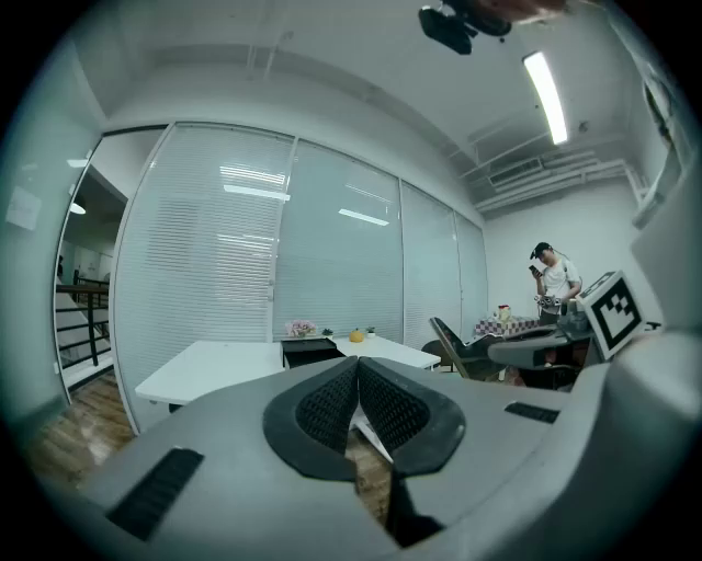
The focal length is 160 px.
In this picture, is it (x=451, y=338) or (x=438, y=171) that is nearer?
(x=451, y=338)

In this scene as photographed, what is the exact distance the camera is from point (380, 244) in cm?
135.2

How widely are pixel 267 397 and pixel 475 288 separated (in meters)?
2.745

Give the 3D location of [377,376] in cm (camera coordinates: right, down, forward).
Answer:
(1.5, 5.6, 8.7)

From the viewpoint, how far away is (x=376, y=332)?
1256mm

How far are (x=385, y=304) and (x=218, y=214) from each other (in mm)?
1353

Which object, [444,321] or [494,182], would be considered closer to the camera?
[444,321]

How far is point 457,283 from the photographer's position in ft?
6.097

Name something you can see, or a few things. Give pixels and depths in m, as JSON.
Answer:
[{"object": "box", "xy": [310, 352], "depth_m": 0.661}]

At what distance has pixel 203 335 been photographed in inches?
28.98

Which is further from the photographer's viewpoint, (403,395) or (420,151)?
(420,151)

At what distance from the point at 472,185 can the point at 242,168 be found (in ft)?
11.908

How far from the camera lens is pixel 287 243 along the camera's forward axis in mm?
1026

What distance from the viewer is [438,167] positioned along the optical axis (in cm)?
202.2

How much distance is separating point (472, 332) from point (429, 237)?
1495 millimetres

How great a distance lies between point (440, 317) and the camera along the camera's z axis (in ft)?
5.346

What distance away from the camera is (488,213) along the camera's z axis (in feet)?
8.298

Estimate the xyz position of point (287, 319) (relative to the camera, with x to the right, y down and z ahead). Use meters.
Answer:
(-0.401, 0.252, 0.981)
